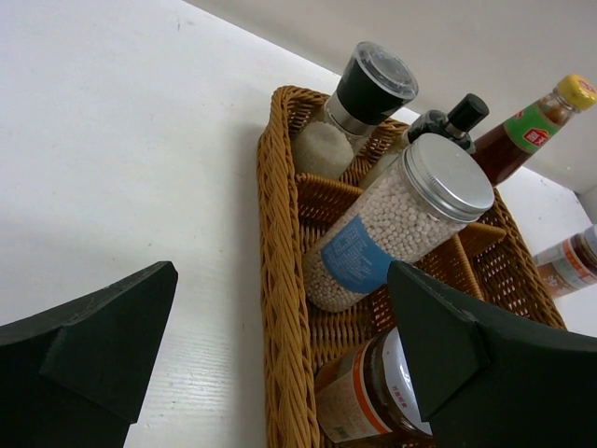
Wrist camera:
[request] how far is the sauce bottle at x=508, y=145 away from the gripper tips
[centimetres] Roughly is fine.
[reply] 31 cm.
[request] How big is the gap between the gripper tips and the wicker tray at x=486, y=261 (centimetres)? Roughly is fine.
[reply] 35 cm.
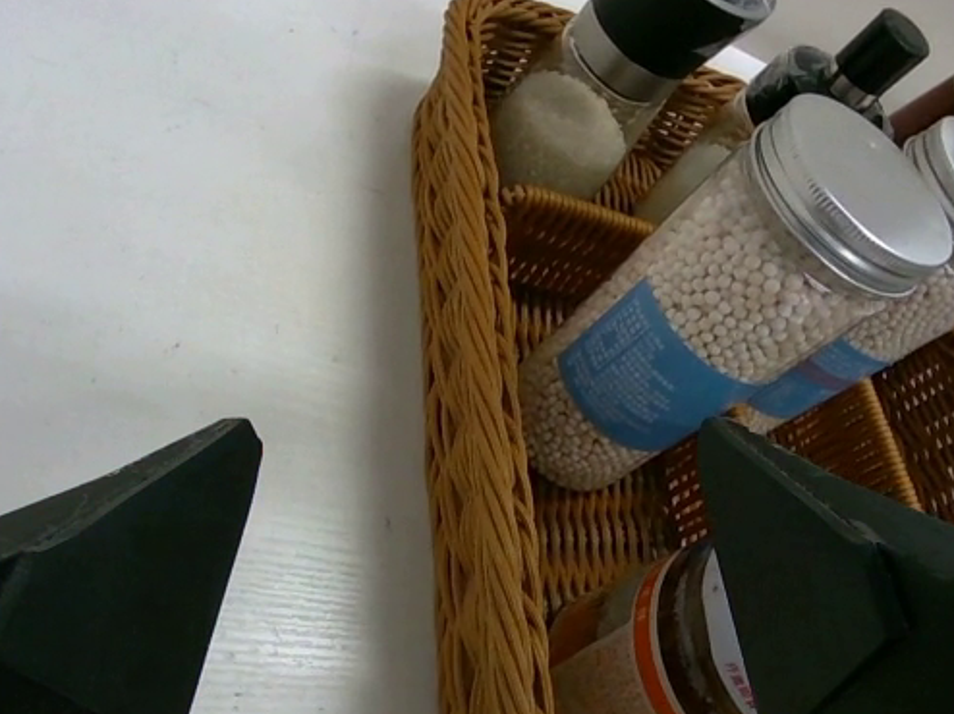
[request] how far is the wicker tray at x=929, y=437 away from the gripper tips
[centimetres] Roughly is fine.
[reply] 33 cm.
